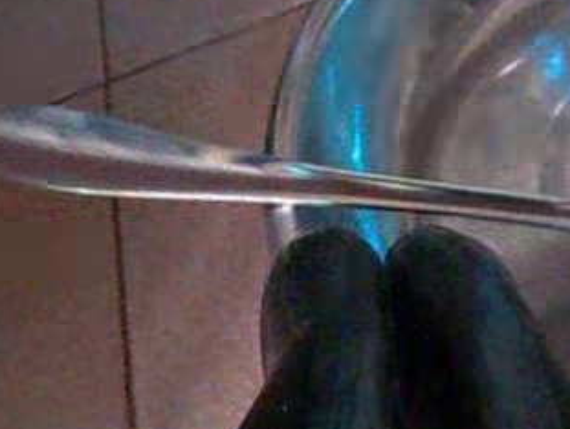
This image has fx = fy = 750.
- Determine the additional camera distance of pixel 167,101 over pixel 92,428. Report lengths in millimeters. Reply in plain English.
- The depth offset of pixel 167,101 relative to pixel 92,428 is 48 mm.
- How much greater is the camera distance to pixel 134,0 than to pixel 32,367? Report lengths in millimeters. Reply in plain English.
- The difference in camera distance, pixel 134,0 minus pixel 32,367, is 65 mm.
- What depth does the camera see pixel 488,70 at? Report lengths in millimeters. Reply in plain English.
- Measured from the camera, pixel 488,70 is 174 mm away.
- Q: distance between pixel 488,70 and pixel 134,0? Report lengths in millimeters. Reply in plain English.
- The segment joining pixel 488,70 and pixel 134,0 has a length of 117 mm.
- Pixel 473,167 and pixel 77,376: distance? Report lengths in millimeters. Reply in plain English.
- Measured point to point, pixel 473,167 and pixel 77,376 are 99 mm apart.
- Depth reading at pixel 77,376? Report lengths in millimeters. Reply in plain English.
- Pixel 77,376 lies at roughly 165 mm from the camera.
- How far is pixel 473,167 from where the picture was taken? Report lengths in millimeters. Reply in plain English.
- The scene depth at pixel 473,167 is 163 mm.
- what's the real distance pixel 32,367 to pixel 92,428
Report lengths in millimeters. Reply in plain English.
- The straight-line distance between pixel 32,367 and pixel 92,428 is 24 mm.
